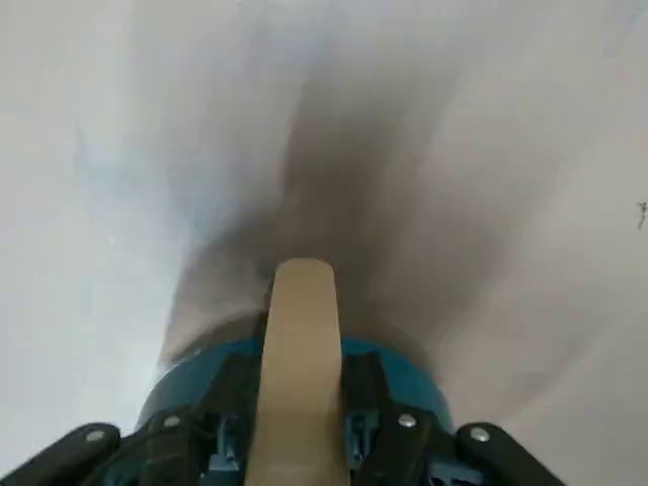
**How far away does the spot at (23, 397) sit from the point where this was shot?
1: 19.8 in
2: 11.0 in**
2

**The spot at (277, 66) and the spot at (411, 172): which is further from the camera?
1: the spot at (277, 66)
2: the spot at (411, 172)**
2

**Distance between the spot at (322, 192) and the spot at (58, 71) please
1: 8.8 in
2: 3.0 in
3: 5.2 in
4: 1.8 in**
3

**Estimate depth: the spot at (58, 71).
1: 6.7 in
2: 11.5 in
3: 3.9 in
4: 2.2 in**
1

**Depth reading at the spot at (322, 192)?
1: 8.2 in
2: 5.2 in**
1

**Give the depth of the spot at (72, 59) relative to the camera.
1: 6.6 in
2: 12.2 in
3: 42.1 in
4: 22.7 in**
1

